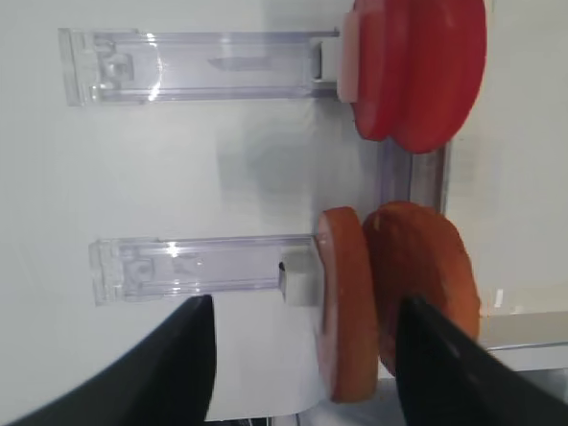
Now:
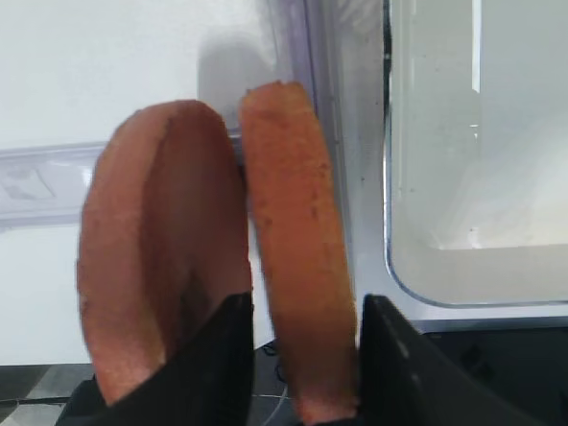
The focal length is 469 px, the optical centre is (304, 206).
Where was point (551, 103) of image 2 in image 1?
[516, 223]
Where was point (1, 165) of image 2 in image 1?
[178, 251]
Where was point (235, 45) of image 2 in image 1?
[350, 182]
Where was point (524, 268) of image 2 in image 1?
[509, 326]
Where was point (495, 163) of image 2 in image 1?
[488, 257]
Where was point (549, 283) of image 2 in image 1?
[526, 334]
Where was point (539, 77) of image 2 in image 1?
[509, 208]
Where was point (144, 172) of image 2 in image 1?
[362, 233]
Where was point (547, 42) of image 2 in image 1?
[512, 191]
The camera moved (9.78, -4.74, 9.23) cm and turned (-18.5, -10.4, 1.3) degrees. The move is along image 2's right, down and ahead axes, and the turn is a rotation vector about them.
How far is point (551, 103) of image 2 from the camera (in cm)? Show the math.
Match in image 1: (516, 223)
Lens distortion: small
With the camera's turn undone = (516, 223) rotated by (18.5, 10.4, -1.3) degrees = (642, 54)
Shift in x = 642 - 551 = 91 px
Pixels from centre = 642 - 304 = 338 px
Depth = (focal length · move right - pixels from centre · move ahead) / shift = (469 · 9.78 - 338 · 9.23) / 91 = (4586.82 - 3119.74) / 91 = 1467.08 / 91 = 16.1 cm
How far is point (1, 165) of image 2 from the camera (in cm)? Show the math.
Match in image 1: (178, 251)
Lens distortion: small
With the camera's turn undone = (178, 251) rotated by (18.5, 10.4, -1.3) degrees = (264, 100)
Shift in x = 264 - 1 = 263 px
Pixels from centre = 264 - 304 = -40 px
Depth = (focal length · move right - pixels from centre · move ahead) / shift = (469 · 9.78 - (-40) · 9.23) / 263 = (4586.82 - (-369.2)) / 263 = 4956.02 / 263 = 18.8 cm
